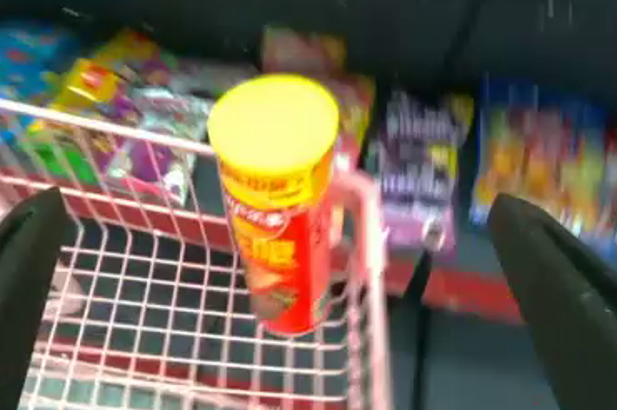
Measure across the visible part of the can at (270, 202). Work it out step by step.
Actual size ≈ 6.7 cm
Edges: (223, 199), (331, 208)
Size in pixels = √((331 - 223)² + (208 - 199)²) = 108 px
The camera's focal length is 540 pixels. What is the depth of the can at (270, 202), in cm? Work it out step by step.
Depth = focal length × actual size / size in pixels = 540 × 6.7 / 108 = 33.5 cm
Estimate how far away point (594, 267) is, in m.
0.099
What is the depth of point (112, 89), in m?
0.711
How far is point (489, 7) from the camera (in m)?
0.643
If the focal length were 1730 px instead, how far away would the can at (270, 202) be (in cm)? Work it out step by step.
Depth = focal length × actual size / size in pixels = 1730 × 6.7 / 108 = 107.3 cm
